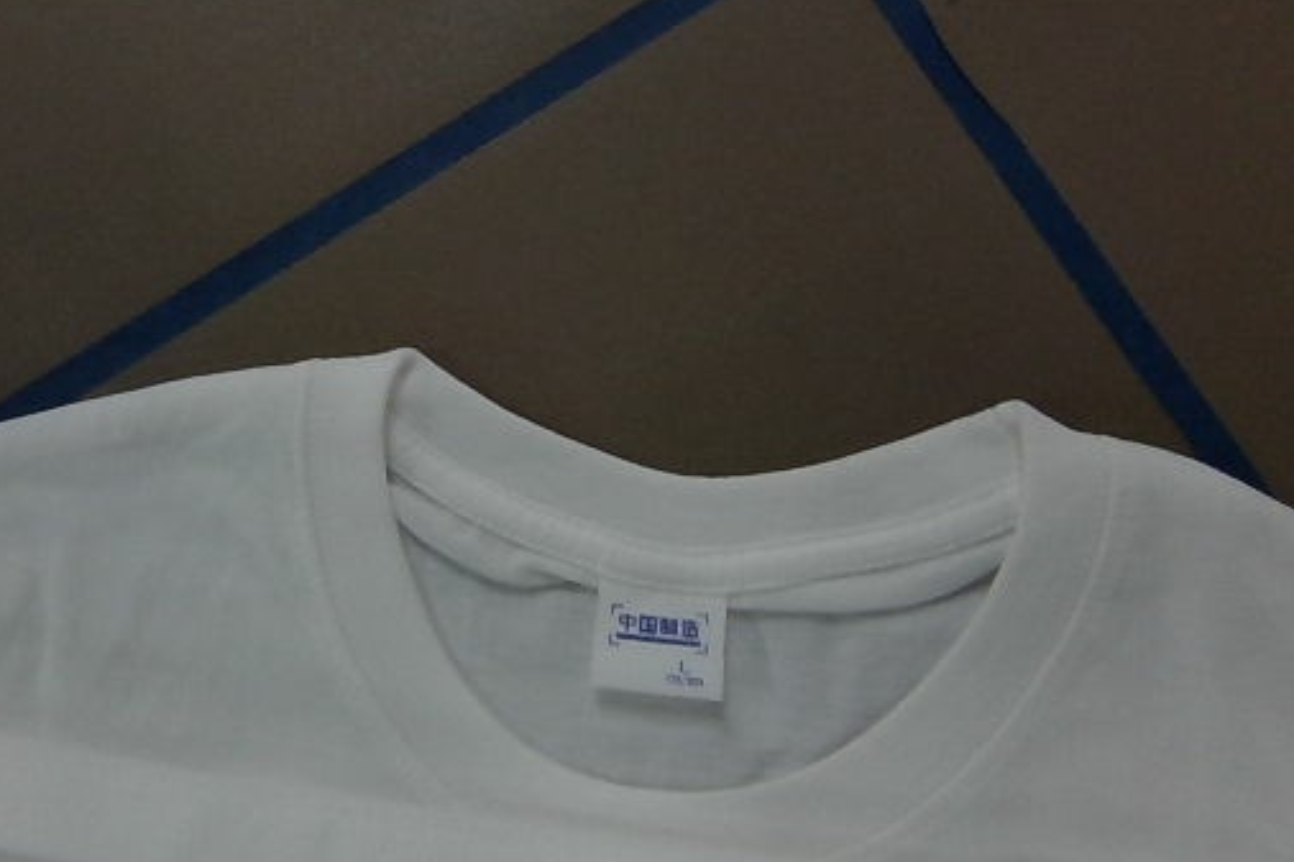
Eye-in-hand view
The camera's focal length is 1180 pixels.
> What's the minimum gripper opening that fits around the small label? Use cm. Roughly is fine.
3
